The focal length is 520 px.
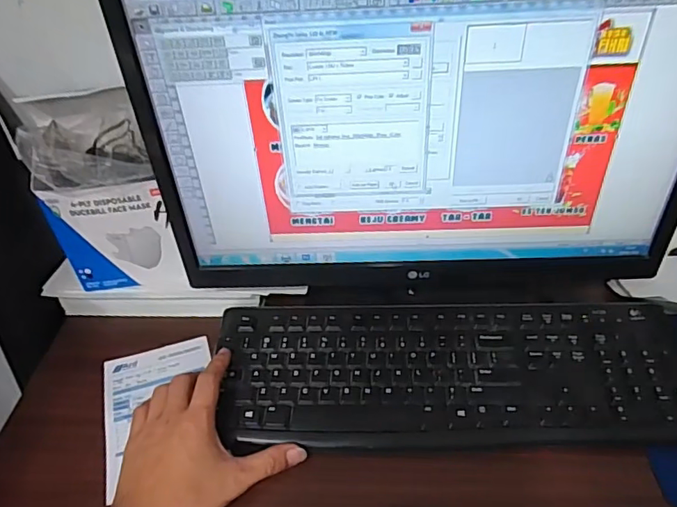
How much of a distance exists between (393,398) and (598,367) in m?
0.189

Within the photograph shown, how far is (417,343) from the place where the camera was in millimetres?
489

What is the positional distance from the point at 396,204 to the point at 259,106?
0.439ft

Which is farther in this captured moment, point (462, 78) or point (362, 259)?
point (362, 259)

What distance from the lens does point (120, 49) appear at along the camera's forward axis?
0.388m

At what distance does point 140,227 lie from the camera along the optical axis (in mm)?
510

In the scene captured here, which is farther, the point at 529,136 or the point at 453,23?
the point at 529,136

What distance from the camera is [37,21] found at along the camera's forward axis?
0.498m

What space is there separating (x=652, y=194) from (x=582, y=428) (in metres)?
0.202

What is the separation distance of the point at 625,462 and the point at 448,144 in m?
0.295

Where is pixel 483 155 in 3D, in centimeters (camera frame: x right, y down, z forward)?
(11.5, -7.5, 42.0)

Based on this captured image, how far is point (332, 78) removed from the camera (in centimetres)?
39.6

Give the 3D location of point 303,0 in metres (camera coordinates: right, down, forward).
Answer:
(-0.022, -0.163, 0.367)

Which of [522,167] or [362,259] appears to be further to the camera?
[362,259]

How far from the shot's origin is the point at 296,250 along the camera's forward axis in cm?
48.1

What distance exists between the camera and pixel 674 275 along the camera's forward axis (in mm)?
636

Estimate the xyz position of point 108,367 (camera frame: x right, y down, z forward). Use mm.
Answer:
(-235, 120, 528)

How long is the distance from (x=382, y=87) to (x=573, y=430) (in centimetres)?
31.6

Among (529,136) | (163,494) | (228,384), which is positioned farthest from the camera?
(228,384)

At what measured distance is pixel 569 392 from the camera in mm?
441

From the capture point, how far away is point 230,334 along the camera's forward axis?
0.514m

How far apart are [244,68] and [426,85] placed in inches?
5.17

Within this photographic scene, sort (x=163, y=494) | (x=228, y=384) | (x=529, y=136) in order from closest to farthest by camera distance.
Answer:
(x=163, y=494)
(x=529, y=136)
(x=228, y=384)
